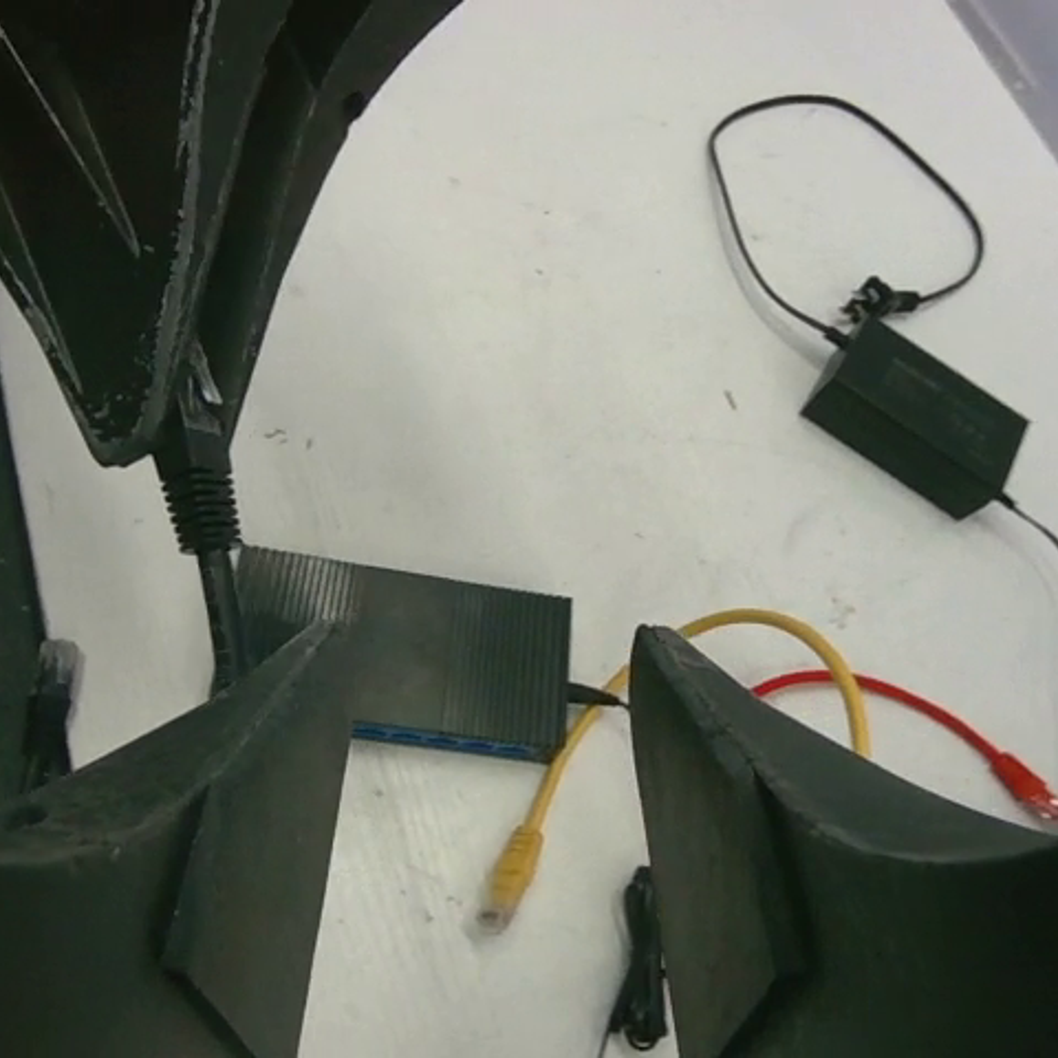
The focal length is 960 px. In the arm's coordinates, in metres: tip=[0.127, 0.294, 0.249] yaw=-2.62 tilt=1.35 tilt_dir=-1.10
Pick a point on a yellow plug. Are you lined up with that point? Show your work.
Yellow plug: pixel (519, 860)
Where the gripper would land if it went straight down: (355, 865)
Offset right in the picture: about 0.061 m
Offset up in the picture: about 0.002 m
Picture right, in the arm's axes = (cos(yaw), sin(yaw)) = (cos(-2.62), sin(-2.62)) = (-0.867, -0.498)
Picture up, in the arm's axes = (-sin(yaw), cos(yaw)) = (0.498, -0.867)
Move = offset right * picture right + offset up * picture up = 0.061 * (-0.867, -0.498) + 0.002 * (0.498, -0.867) = (-0.052, -0.032) m
Goal = tip + move = (0.127, 0.294) + (-0.052, -0.032) = (0.075, 0.262) m
Length of the move = sqrt((-0.052)^2 + (-0.032)^2) = 0.061 m
Lined up (within 0.02 m)? 0.061 >= 0.02, so no
